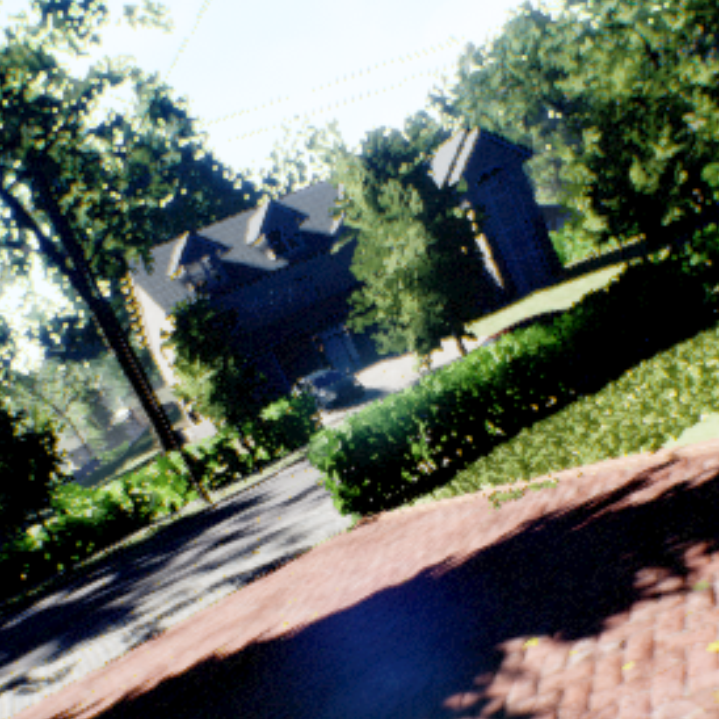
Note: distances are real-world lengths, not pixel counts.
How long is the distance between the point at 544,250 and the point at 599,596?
44.5 meters

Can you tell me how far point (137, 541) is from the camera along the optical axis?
26415mm

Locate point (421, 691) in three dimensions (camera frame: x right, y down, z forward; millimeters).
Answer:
(396, 2163, 5132)

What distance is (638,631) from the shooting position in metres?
4.55

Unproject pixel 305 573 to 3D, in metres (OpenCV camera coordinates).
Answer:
(-0.84, 3.37, 12.60)

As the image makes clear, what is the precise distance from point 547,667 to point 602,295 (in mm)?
14506

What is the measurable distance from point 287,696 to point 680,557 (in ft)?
10.6

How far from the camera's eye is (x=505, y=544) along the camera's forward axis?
7.82m

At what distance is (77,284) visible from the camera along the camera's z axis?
33.6m

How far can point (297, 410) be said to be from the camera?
1303 inches

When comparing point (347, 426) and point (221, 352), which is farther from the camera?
point (221, 352)

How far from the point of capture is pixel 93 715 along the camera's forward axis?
9690mm

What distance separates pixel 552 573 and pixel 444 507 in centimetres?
585

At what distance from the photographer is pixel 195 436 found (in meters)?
55.8

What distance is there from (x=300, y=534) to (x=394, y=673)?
36.7 ft

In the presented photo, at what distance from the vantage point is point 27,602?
80.9 feet

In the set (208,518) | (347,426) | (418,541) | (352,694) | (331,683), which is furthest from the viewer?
(208,518)

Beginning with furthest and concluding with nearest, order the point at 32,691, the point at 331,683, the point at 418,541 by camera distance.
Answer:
the point at 32,691
the point at 418,541
the point at 331,683

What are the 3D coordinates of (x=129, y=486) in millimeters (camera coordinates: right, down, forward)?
(-8155, 4719, 29583)

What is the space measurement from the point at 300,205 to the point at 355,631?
48105 millimetres

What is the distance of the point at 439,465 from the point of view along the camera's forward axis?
16.0 m
